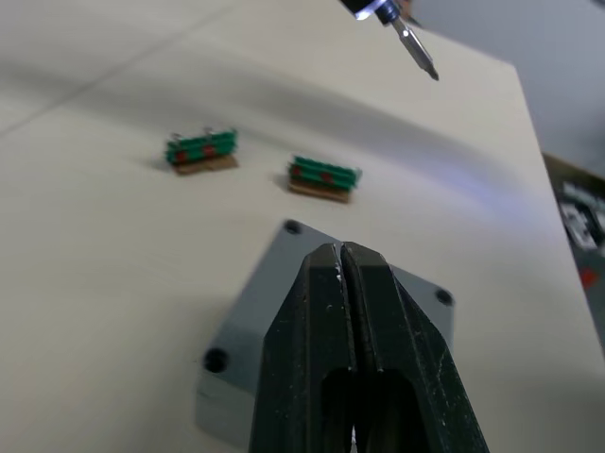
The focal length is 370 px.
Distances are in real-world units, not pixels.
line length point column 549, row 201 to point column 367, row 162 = 0.19 m
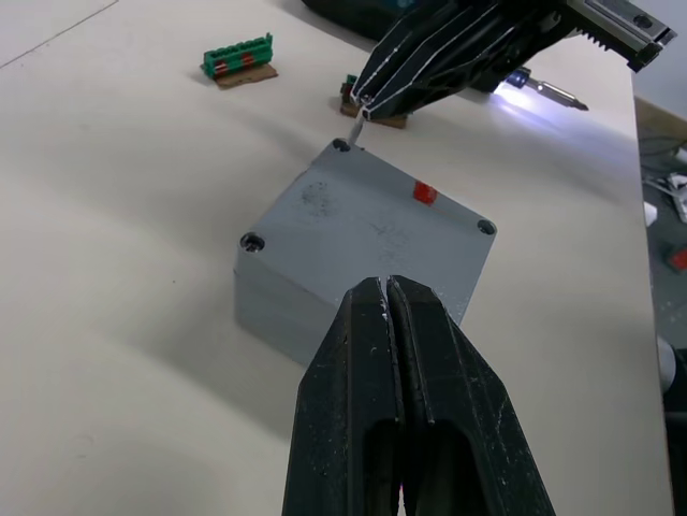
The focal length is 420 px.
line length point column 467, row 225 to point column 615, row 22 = 0.09 m
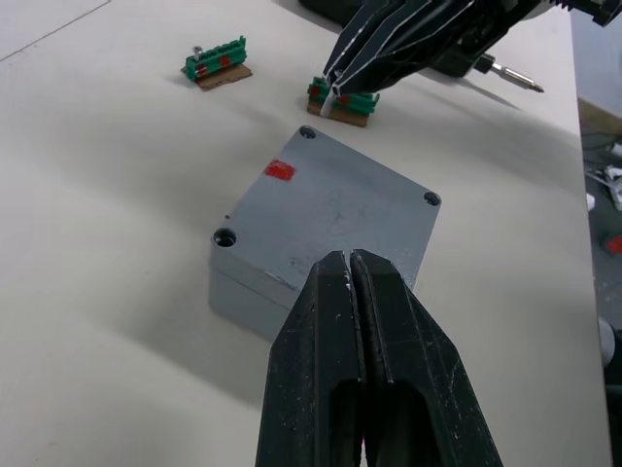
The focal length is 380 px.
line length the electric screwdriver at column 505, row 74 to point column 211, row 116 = 0.27 m
